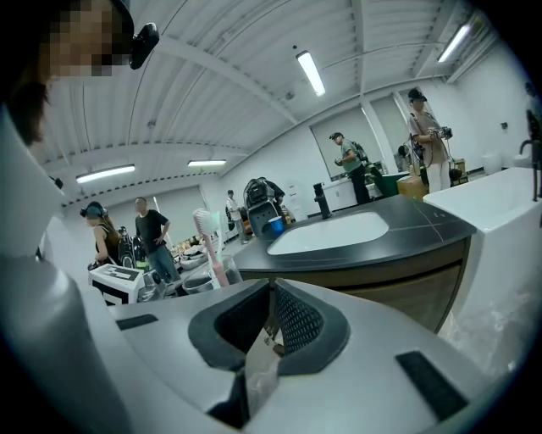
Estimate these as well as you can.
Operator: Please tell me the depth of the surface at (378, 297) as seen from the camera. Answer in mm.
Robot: 227 millimeters
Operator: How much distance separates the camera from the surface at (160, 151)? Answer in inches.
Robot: 75.9 inches
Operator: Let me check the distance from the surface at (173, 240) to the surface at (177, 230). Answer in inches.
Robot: 13.5 inches
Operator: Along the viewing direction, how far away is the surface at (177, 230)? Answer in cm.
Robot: 374.7 centimeters
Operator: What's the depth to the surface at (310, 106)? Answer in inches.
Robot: 102.8 inches
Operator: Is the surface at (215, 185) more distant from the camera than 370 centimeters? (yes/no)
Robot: Yes
